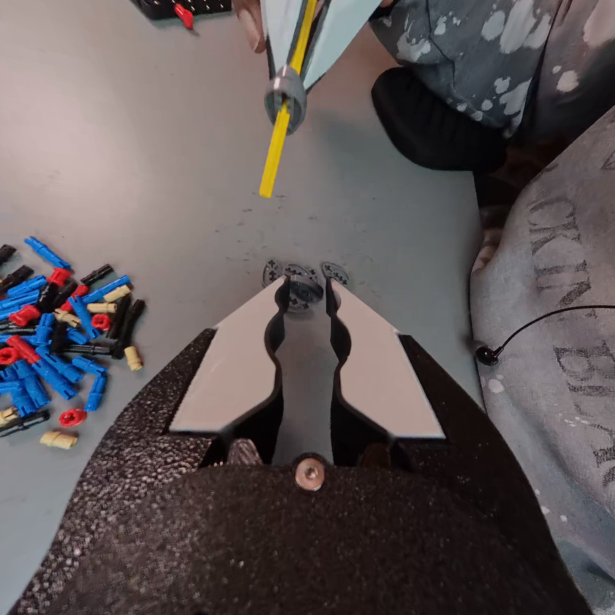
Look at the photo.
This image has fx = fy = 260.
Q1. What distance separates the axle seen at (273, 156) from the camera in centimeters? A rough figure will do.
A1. 10 cm

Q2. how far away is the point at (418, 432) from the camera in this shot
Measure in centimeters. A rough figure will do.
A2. 6 cm

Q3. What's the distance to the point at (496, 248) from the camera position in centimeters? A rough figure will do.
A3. 24 cm

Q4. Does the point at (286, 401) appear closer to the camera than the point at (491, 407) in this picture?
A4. yes

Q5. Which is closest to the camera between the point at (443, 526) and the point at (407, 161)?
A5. the point at (443, 526)

